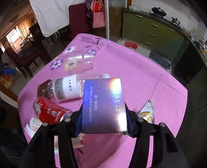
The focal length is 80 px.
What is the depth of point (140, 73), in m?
0.237
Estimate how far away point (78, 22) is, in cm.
86.5
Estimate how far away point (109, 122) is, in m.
0.082
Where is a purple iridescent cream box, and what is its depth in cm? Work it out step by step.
Pixel: (103, 103)
Edge pixels: (82, 107), (124, 104)
Size in the image = √((124 - 82)² + (107 - 104)²) = 42 px
True size ≈ 5.2 cm
Depth = focal length × true size / size in the image = 80 × 5.2 / 42 = 9.9 cm
